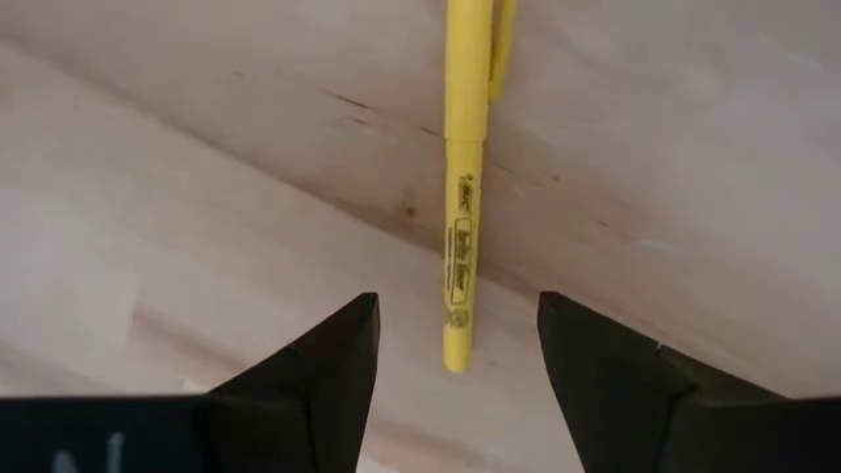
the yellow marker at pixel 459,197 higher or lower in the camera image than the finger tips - Higher
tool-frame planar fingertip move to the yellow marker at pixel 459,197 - Left 0mm / up 25mm
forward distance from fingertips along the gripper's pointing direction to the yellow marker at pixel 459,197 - 21mm
